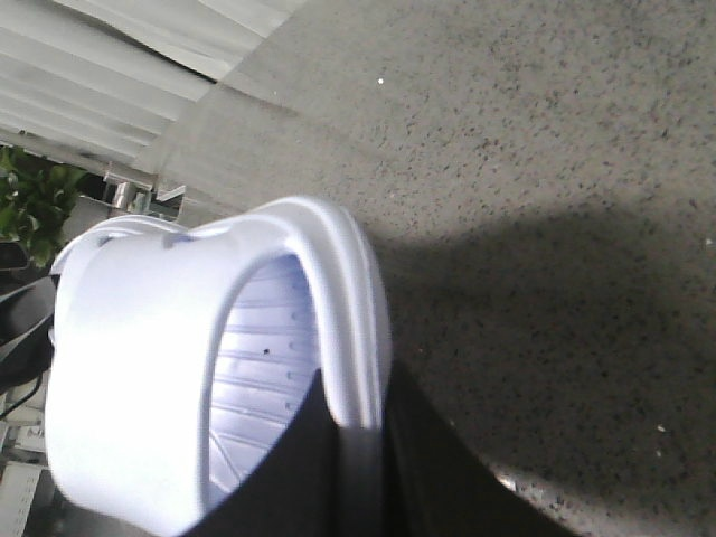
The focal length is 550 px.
For this image, determine the depth of the point at (190,112). (in centimetres) No need to be exact.
105 cm
For this image, determine the depth of the point at (196,476). (in centimetres) No need to be exact.
11 cm
For this image, determine the depth of the point at (31,354). (in centimetres) No need to be exact.
37 cm
For this image, determine the depth of the point at (290,326). (in centimetres) No need to be exact.
15 cm
For this image, determine the depth of the point at (235,237). (in centimetres) No need to be exact.
12 cm
For this image, determine the depth of the point at (260,57). (in centimetres) No need to be exact.
73 cm
The point at (576,335) to the point at (31,354), how far? (in centimetres) No need to be exact.
35 cm
